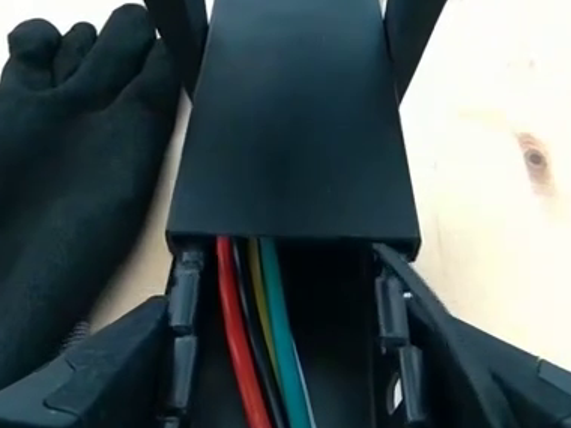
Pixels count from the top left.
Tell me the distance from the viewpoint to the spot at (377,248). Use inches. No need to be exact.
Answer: 4 in
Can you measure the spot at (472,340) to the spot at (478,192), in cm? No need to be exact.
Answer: 10 cm
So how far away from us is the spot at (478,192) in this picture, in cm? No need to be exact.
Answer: 17 cm
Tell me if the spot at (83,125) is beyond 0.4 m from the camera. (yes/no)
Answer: no
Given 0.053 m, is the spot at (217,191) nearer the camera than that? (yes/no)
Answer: no
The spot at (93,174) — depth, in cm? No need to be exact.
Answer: 16 cm
